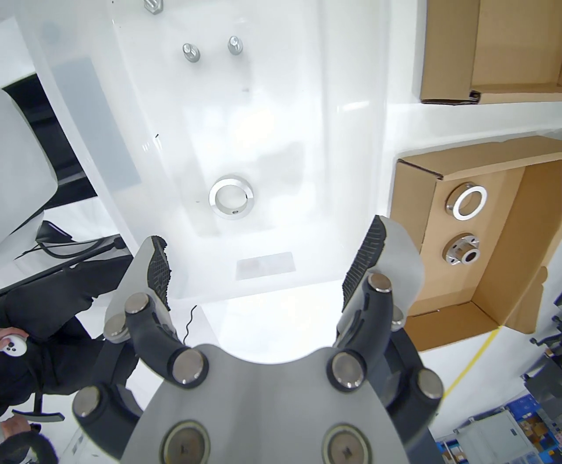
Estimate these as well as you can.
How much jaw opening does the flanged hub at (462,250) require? About 4.7 centimetres.
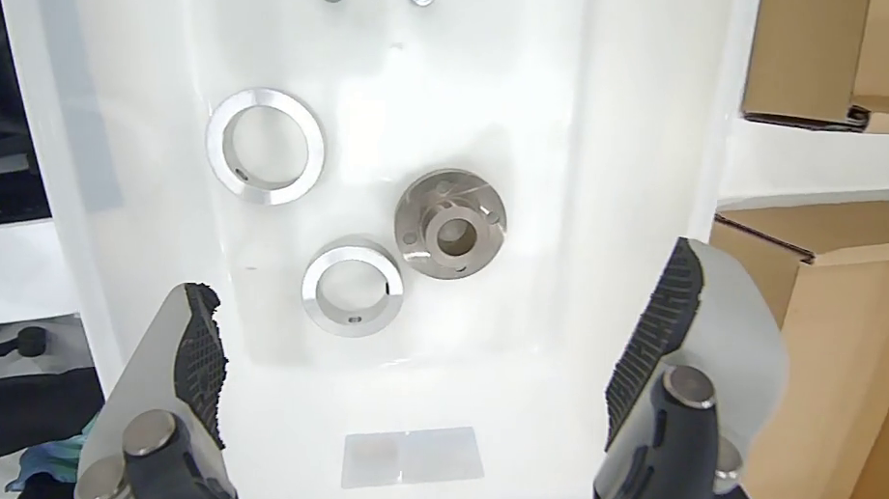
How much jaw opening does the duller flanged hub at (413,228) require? About 5.5 centimetres.
